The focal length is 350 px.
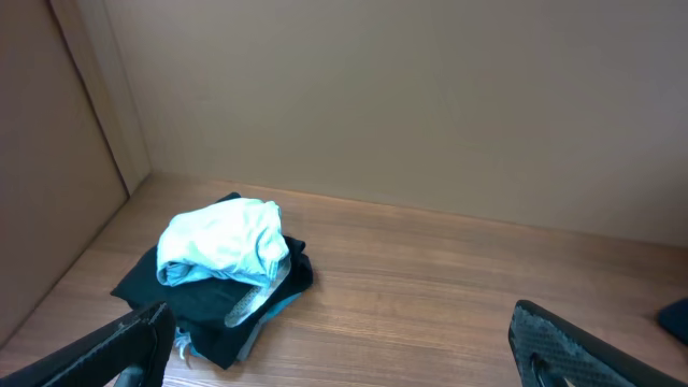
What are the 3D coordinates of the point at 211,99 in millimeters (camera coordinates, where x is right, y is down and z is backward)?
(-299, -212, -780)

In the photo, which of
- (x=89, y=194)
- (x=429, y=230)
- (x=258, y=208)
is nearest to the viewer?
(x=258, y=208)

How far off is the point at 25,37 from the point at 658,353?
127.1 centimetres

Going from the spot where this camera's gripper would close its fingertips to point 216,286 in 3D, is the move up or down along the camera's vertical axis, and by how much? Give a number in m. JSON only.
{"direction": "down", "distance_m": 0.117}

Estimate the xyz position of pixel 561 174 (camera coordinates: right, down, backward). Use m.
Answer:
(0.509, -0.045, -0.811)

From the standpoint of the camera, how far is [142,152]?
2.922 ft

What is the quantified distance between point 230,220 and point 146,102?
1.327 ft

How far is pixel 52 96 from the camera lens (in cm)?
60.7

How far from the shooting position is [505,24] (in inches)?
24.13

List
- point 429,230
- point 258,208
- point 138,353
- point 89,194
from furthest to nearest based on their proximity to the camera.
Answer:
point 429,230
point 89,194
point 258,208
point 138,353

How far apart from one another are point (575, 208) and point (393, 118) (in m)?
0.529

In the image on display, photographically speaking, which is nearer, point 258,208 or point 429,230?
point 258,208

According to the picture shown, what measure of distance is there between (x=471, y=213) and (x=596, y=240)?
33.6 centimetres

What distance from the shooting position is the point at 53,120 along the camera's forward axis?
2.024 feet

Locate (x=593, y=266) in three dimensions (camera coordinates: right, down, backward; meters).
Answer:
(0.610, 0.176, -0.845)

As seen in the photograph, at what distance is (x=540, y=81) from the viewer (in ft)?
2.203

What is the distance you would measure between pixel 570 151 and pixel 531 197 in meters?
0.147

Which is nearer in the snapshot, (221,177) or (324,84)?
(324,84)

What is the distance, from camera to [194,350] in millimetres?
583

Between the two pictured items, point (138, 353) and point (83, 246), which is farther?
point (83, 246)

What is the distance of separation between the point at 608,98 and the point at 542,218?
343mm

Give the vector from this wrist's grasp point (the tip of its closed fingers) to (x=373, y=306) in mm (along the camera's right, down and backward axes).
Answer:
(60, 196, -614)

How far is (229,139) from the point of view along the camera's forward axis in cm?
84.8

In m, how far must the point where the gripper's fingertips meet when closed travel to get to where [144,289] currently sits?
0.577

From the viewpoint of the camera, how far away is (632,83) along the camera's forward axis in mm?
654

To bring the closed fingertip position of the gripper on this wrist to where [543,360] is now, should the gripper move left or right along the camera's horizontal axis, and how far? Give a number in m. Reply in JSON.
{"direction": "right", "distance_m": 0.048}

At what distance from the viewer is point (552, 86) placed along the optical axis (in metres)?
0.675
